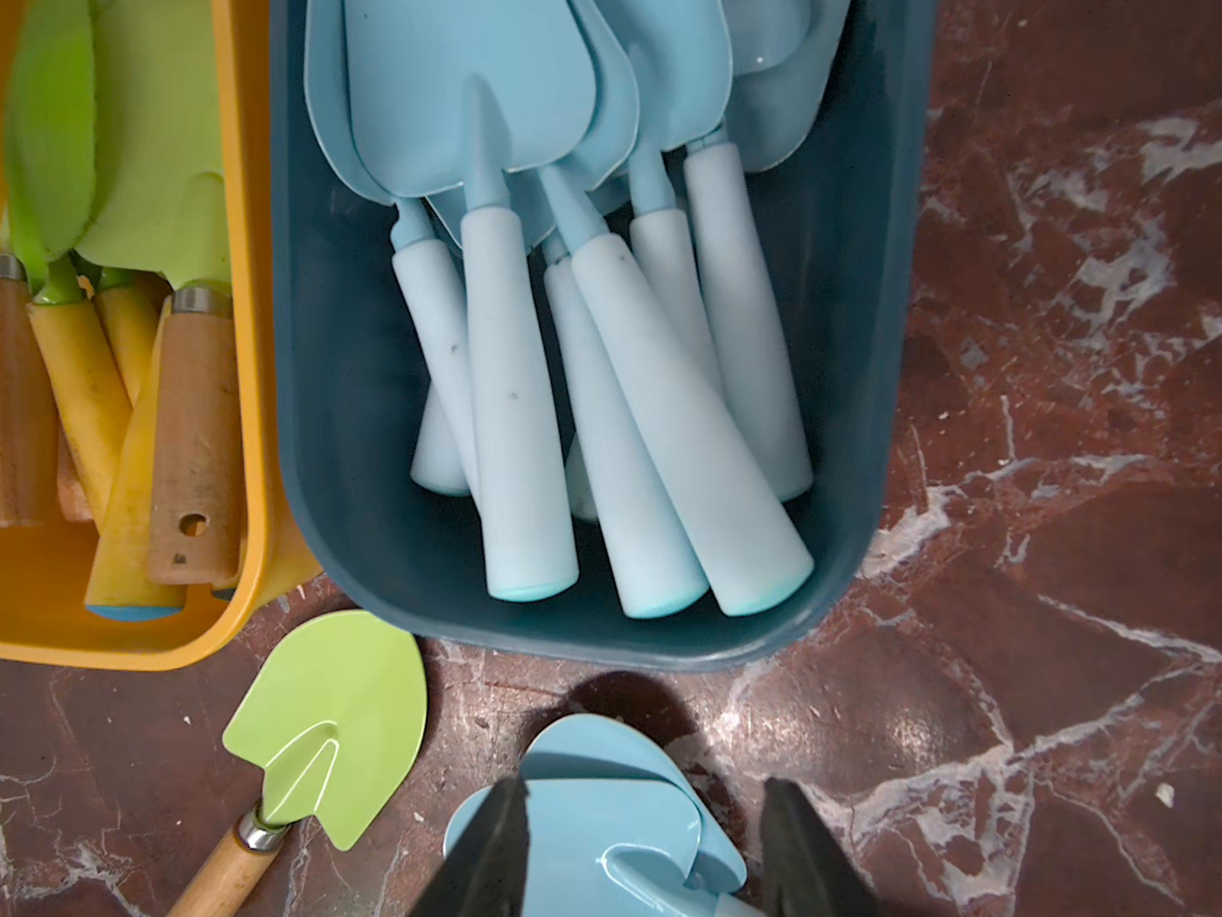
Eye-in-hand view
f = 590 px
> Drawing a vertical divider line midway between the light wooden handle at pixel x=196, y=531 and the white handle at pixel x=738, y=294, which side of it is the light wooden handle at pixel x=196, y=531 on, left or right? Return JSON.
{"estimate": "left"}
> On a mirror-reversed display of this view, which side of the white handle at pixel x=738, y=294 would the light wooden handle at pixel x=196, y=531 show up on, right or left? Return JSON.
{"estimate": "right"}
